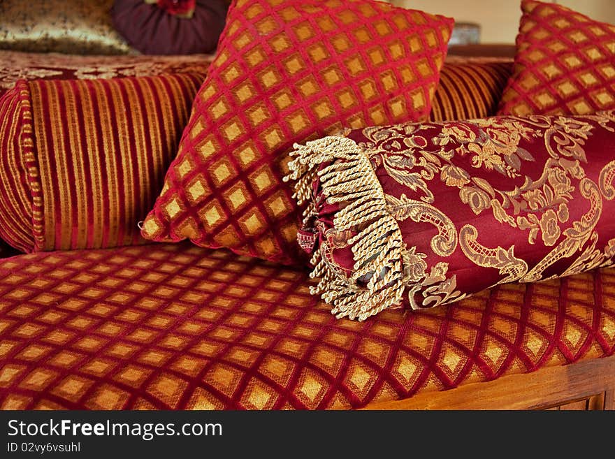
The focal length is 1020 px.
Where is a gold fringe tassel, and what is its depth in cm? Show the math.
Position in the image: (354, 217)
Opposite edges: (325, 137), (377, 312)
Size in pixels = √((377 - 325)² + (312 - 137)²) = 183 px
Real size ≈ 19.0 cm
Depth = focal length × real size / size in pixels = 1020 × 19.0 / 183 = 105.9 cm
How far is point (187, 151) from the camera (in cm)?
118.4
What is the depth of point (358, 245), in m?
1.052
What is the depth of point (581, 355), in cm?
107.9
